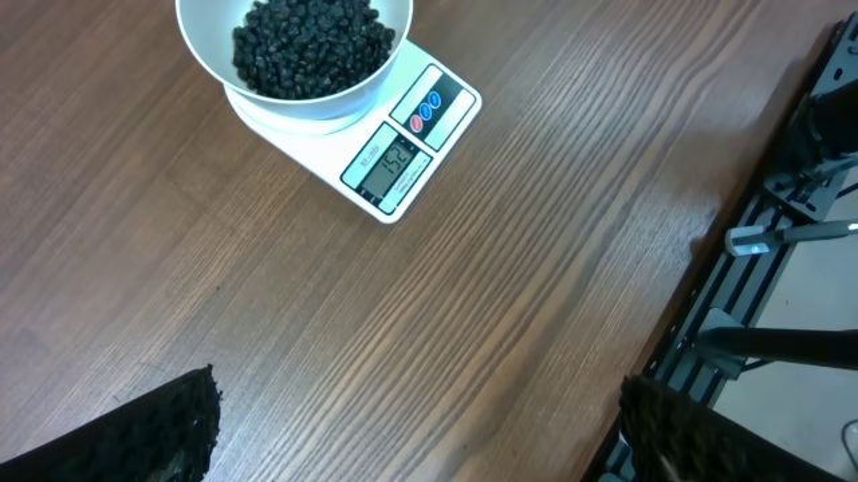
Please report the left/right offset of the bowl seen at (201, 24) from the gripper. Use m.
About 0.170 meters to the left.
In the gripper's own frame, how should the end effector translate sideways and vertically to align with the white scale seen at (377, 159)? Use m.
The gripper should go 0.046 meters to the left and 0.030 meters down.
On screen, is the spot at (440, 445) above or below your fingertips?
In the photo, the spot at (440, 445) is below the fingertips.
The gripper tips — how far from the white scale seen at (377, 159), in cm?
That's about 30.7 centimeters.
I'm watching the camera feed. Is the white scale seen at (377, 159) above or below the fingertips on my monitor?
In the image, the white scale seen at (377, 159) is above the fingertips.
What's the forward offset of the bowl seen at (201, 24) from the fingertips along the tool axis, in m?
Estimated 0.287 meters.
